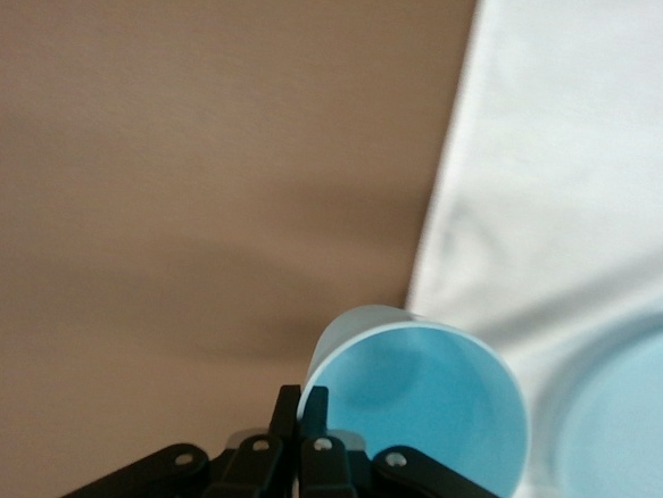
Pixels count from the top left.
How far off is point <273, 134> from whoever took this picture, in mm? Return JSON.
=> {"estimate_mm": 252}
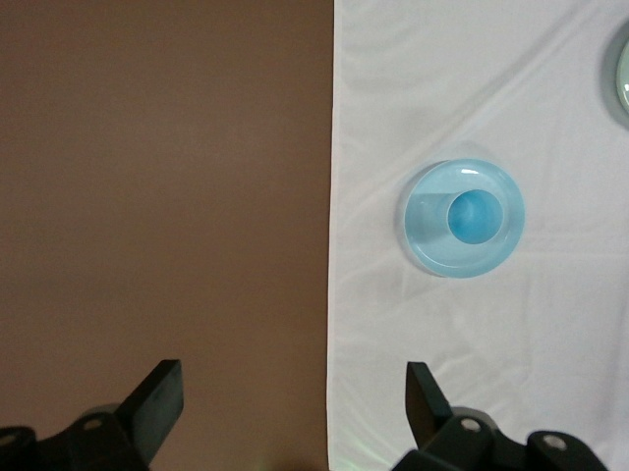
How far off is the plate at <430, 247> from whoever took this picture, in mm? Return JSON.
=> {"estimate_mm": 596}
